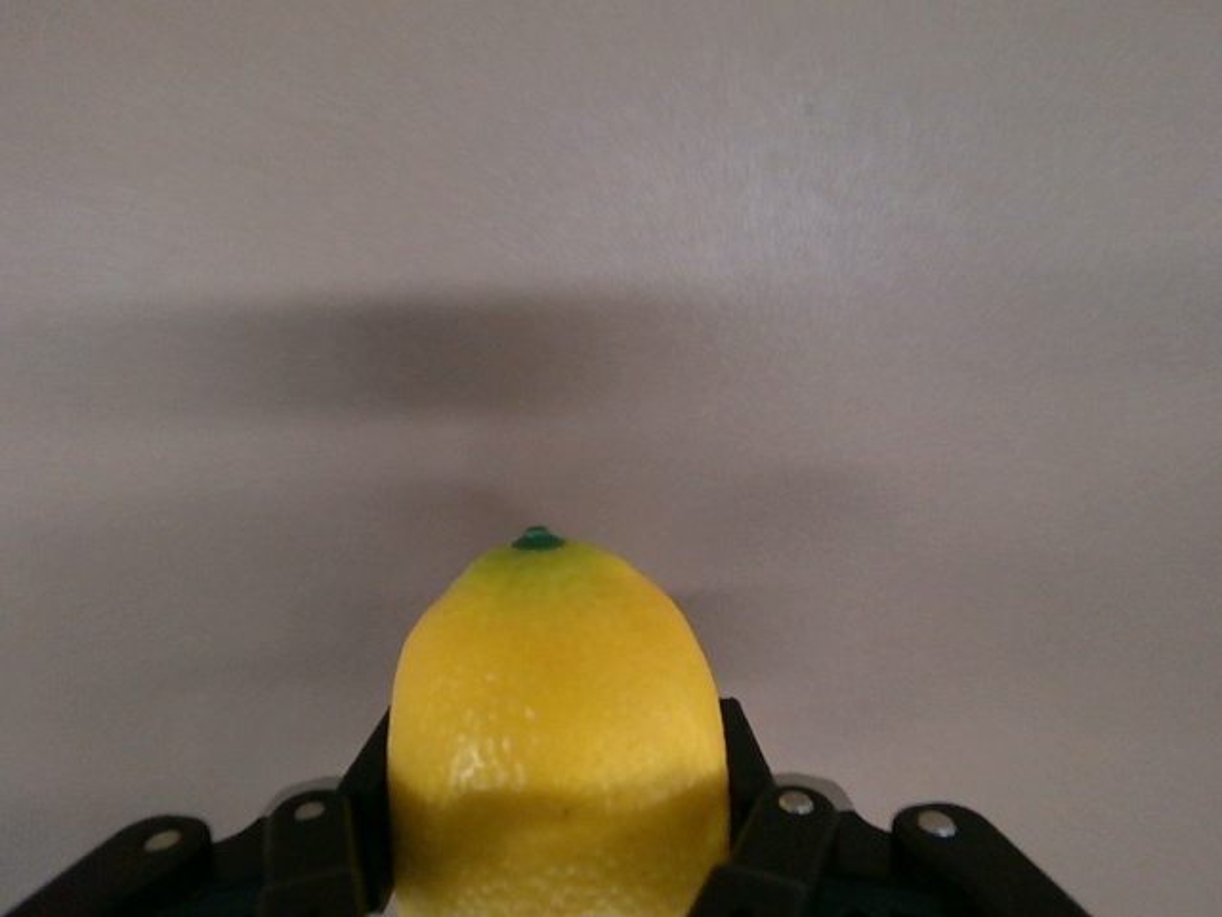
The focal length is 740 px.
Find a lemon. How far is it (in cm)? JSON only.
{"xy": [558, 746], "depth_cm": 11.2}
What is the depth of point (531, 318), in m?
0.189
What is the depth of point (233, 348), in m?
0.190
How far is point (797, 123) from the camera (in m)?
0.178
